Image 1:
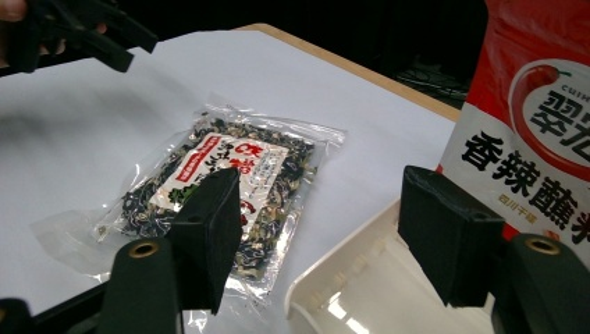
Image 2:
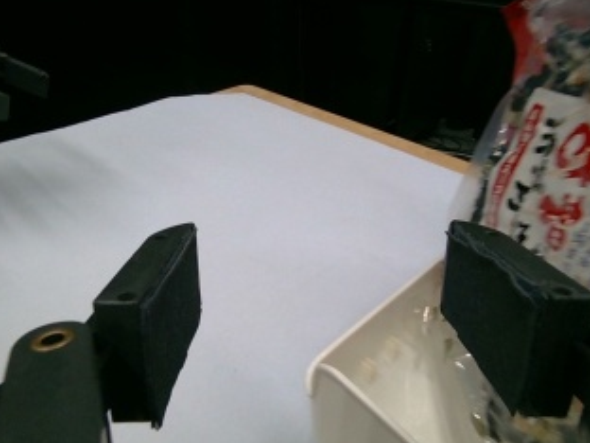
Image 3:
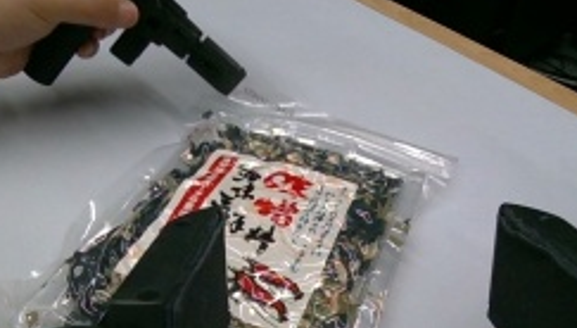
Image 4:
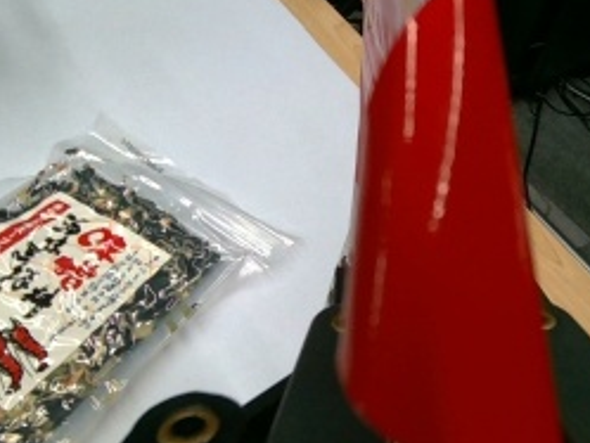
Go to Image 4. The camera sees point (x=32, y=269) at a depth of 34.1 cm.
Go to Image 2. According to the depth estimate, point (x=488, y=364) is 8.1 cm from the camera.
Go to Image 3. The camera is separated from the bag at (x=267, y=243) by 28.8 cm.
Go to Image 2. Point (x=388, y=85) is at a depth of 167.0 cm.
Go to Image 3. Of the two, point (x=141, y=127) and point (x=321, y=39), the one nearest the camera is point (x=141, y=127).
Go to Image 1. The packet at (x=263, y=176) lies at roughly 31.1 cm from the camera.
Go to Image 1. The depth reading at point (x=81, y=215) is 27.9 cm.
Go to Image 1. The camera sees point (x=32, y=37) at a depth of 30.1 cm.
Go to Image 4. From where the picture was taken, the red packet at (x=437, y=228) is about 5.6 cm away.
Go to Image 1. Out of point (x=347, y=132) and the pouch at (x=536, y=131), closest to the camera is the pouch at (x=536, y=131).
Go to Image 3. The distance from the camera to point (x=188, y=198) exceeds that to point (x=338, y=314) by 5.7 cm.
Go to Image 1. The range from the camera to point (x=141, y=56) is 52.5 cm.
